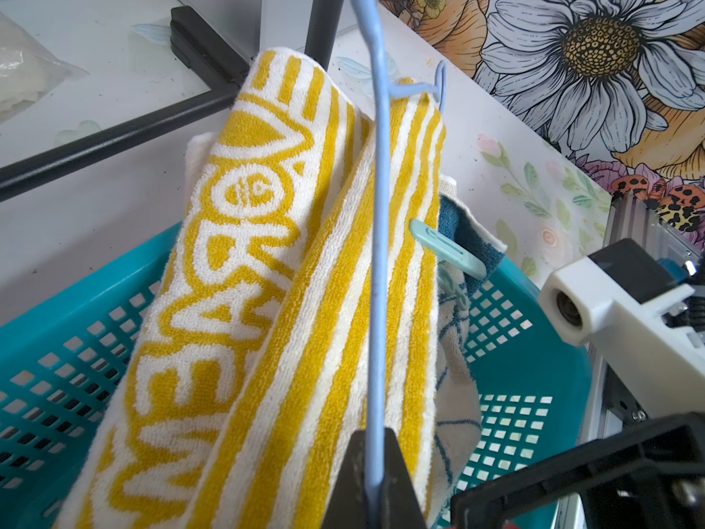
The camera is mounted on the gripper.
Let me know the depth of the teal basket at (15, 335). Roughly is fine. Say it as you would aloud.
One hundred fifty-five millimetres.
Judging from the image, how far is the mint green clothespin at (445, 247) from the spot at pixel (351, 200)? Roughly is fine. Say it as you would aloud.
Sixty millimetres.
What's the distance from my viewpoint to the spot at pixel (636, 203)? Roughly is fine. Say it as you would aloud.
Five hundred sixty-one millimetres.
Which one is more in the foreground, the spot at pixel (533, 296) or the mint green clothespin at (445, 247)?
The mint green clothespin at (445, 247).
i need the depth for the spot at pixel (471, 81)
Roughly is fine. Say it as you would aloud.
Five hundred sixty-five millimetres.
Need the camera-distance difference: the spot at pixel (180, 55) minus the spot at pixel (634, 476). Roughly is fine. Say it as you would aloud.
Two hundred ninety-three millimetres.
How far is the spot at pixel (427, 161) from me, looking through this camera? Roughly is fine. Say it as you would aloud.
Two hundred sixteen millimetres.
